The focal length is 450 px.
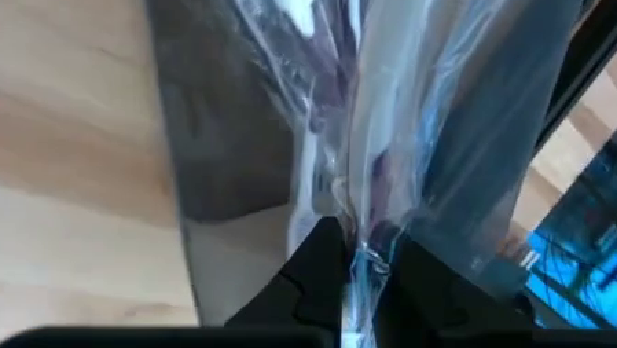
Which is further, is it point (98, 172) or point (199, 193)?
point (199, 193)

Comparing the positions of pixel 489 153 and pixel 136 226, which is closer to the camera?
pixel 136 226

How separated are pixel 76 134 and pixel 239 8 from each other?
80 millimetres

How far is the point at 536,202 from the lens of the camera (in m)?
0.373

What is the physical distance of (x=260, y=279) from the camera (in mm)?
264

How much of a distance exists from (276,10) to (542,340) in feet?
0.501

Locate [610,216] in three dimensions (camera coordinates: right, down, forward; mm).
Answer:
(1357, 191, 1983)

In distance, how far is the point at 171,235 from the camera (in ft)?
0.716

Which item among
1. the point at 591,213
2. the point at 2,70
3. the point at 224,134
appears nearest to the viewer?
the point at 2,70

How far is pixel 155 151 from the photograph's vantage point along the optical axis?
0.629 ft

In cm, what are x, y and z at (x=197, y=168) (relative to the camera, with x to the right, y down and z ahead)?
(-5.1, -0.3, 20.5)

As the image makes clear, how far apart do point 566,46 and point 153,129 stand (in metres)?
0.253

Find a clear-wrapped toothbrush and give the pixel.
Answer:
(326, 62)

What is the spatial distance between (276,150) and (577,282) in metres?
2.423

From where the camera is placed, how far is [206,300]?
0.252 m

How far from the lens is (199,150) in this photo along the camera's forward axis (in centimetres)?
20.1

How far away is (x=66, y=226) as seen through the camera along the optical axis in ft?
0.625

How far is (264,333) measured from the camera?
36 mm
